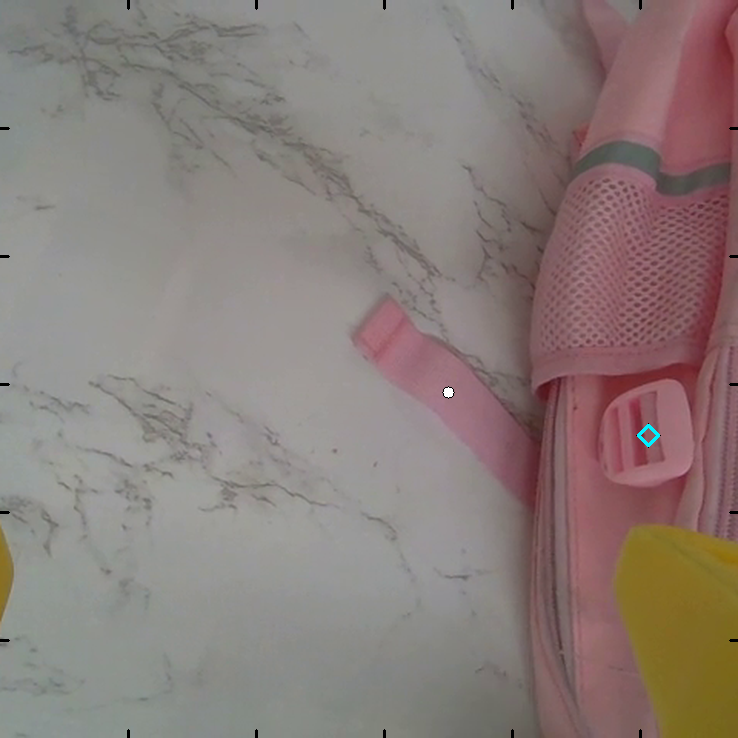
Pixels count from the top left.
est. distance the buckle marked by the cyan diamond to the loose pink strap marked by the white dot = 7.6 cm
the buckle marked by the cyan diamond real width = 3.2 cm
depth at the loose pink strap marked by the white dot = 25.0 cm
